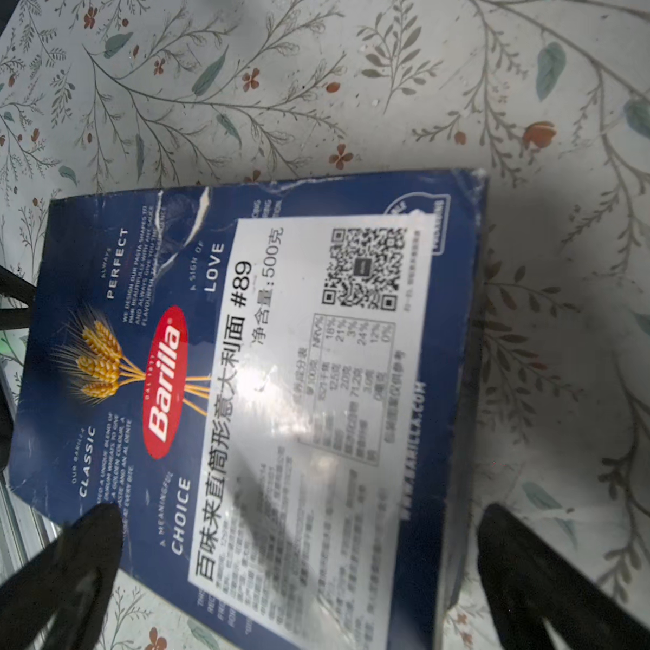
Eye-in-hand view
Is the slim SPAGHETTI box located at column 251, row 382 beyond where the jaws end up after a 2 centimetres advance along their pointing direction?
=> yes
Tell me the horizontal and vertical moves to align the end effector with the slim SPAGHETTI box located at column 251, row 382. A rough figure will do.
=> 1 centimetre to the left, 2 centimetres up
